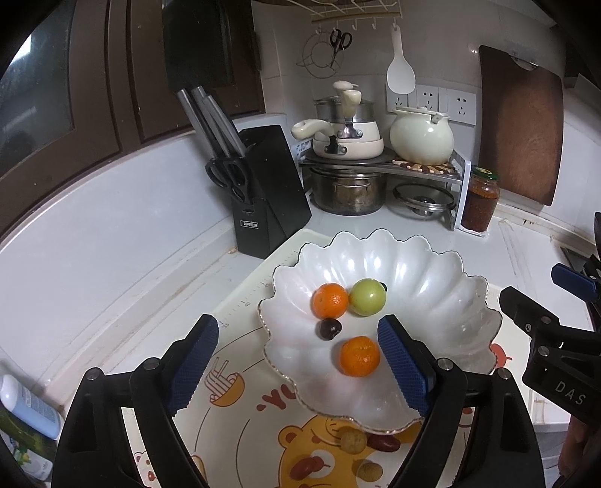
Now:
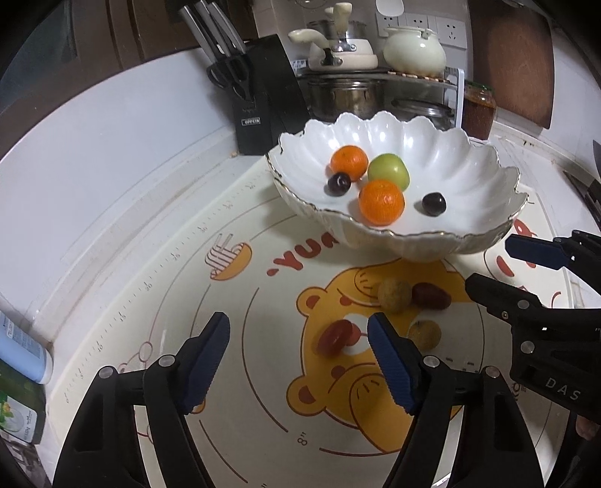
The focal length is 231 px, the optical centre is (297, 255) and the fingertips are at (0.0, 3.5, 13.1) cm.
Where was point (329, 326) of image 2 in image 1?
[301, 458]
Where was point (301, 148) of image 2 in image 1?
[295, 280]
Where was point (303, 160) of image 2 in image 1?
[296, 294]
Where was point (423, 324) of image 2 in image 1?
[369, 466]
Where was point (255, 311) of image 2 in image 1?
[246, 439]
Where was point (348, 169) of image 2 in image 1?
[331, 313]
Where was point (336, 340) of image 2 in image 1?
[307, 468]
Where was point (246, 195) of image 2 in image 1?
[242, 314]
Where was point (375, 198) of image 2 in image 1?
[353, 360]
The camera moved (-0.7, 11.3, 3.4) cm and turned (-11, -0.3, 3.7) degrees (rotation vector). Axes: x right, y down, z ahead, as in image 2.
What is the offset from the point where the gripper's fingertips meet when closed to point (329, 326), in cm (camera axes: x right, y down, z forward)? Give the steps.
In image 1: (301, 458)
Lens distortion: too large to triangulate
Depth by eye ~ 15.3 cm
Right of the camera ~ 2.2 cm
Down from the camera ~ 4.9 cm
Offset = (right, down, depth) - fingertips = (2.2, 4.9, 15.3) - (0.0, 3.5, 13.1) = (2.2, 1.4, 2.2) cm
Between the fingers? no
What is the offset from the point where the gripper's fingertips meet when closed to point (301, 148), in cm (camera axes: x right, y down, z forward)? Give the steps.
In image 1: (295, 280)
Lens distortion: too large to triangulate
Depth by eye ~ 27.5 cm
Right of the camera ~ 0.5 cm
Down from the camera ~ -13.7 cm
Offset = (right, down, depth) - fingertips = (0.5, -13.7, 27.5) - (0.0, 3.5, 13.1) = (0.5, -17.2, 14.4) cm
Between the fingers? no
